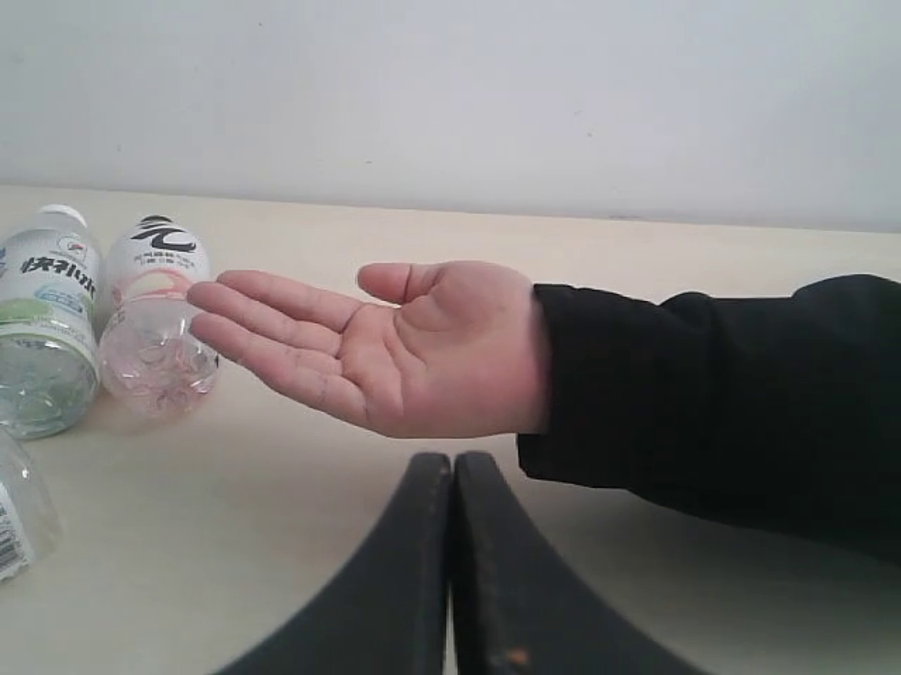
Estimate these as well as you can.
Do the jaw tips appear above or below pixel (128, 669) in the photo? The jaw tips appear above pixel (128, 669) in the photo.
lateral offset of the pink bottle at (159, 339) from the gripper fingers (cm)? Approximately 15.9 centimetres left.
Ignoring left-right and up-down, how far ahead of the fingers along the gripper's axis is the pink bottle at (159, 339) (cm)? About 26.0 centimetres, forward only.
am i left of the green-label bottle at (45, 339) Nope
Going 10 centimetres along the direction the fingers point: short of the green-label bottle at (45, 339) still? Yep
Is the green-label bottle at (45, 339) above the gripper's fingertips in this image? Yep.
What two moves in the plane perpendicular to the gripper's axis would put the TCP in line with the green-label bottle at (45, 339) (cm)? Go 21.2 centimetres left and 7.1 centimetres down.
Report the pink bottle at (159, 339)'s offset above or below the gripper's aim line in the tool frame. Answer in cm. Shift 7.7 centimetres down.
